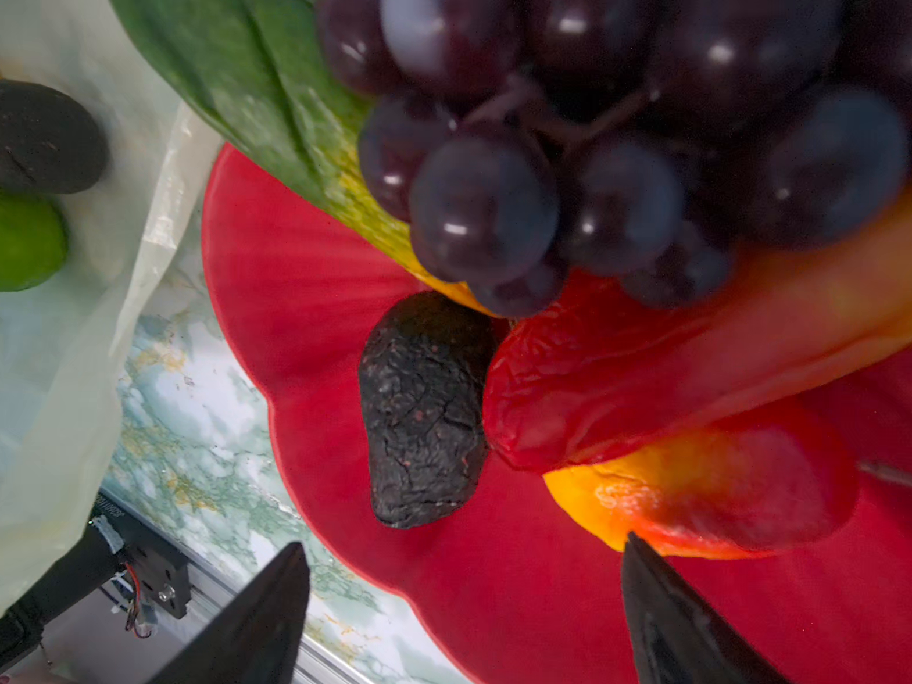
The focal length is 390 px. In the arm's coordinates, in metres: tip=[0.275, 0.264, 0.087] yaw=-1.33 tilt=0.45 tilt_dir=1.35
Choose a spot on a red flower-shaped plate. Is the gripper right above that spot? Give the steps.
Red flower-shaped plate: at (864, 611)
Going straight down, the gripper lands at: (533, 417)
Error right in the picture ≈ 0.097 m
Error up in the picture ≈ -0.019 m
Picture right, in the arm's axes = (cos(yaw), sin(yaw)) = (cos(-1.33), sin(-1.33)) = (0.238, -0.971)
Picture up, in the arm's axes = (-sin(yaw), cos(yaw)) = (0.971, 0.238)
Move = error right · picture right + error up · picture up = 0.097 · (0.238, -0.971) + (-0.019) · (0.971, 0.238) = (0.005, -0.099) m
Goal = tip + move = (0.275, 0.264) + (0.005, -0.099) = (0.280, 0.165) m
Distance to move = √(0.005² + (-0.099)²) = 0.099 m
Lined up (within 0.02 m)? 0.099 ≥ 0.02, so no
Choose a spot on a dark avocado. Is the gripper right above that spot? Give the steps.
Dark avocado: at (433, 342)
Going straight down, the gripper lands at: (533, 417)
Error right in the picture ≈ -0.020 m
Error up in the picture ≈ 0.042 m
Picture right, in the arm's axes = (cos(yaw), sin(yaw)) = (cos(-1.33), sin(-1.33)) = (0.238, -0.971)
Picture up, in the arm's axes = (-sin(yaw), cos(yaw)) = (0.971, 0.238)
Move = error right · picture right + error up · picture up = -0.020 · (0.238, -0.971) + 0.042 · (0.971, 0.238) = (0.036, 0.029) m
Goal = tip + move = (0.275, 0.264) + (0.036, 0.029) = (0.311, 0.293) m
Distance to move = √(0.036² + 0.029²) = 0.046 m
Lined up (within 0.02 m)? 0.046 ≥ 0.02, so no
